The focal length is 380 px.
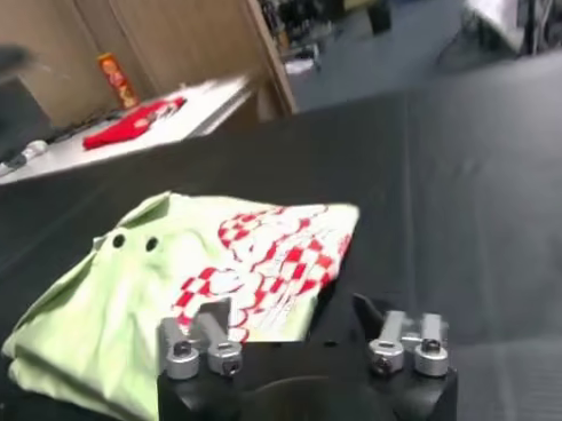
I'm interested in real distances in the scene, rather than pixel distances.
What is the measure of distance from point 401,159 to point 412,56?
136.54 inches

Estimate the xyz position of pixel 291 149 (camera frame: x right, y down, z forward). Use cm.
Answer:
(1.4, -8.2, 50.8)

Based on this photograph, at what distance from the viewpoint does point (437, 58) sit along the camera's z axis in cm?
309.4

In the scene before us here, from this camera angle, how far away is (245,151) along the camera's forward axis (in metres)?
0.567

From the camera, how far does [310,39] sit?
5420mm

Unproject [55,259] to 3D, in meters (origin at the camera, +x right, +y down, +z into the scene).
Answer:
(-0.298, 0.064, 0.490)

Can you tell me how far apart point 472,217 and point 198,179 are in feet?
1.231

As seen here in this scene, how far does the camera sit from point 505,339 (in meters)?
0.195

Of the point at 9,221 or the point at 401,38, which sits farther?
the point at 401,38

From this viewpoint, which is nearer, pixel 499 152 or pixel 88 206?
pixel 499 152

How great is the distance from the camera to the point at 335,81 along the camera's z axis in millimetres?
3620

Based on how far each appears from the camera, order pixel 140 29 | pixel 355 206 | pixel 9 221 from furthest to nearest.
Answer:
pixel 140 29
pixel 9 221
pixel 355 206

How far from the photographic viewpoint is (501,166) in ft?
1.032

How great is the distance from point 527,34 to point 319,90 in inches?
75.85

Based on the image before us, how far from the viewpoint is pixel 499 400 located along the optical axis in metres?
0.173

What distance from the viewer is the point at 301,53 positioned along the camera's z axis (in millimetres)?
4873

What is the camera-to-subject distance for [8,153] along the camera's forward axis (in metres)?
1.334

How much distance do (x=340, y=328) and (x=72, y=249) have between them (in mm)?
403

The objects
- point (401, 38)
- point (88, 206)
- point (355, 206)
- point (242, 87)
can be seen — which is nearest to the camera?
point (355, 206)

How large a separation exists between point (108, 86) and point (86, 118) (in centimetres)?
21.0

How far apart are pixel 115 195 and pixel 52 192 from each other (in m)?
0.277

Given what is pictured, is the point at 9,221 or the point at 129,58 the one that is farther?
the point at 129,58

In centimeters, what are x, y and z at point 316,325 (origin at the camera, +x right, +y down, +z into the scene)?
(2.3, 7.6, 24.7)
